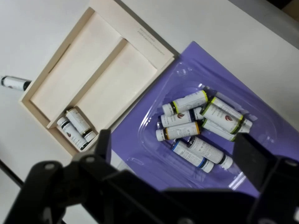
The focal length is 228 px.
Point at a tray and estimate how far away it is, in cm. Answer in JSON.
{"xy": [116, 85], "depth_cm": 44.8}
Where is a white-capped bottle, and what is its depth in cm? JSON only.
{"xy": [207, 150], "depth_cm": 39.2}
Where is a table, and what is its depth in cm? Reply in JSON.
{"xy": [23, 38], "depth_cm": 49.3}
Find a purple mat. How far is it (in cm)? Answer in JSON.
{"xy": [288, 139], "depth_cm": 38.3}
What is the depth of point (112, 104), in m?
0.456
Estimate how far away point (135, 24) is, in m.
0.398
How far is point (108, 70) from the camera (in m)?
0.448
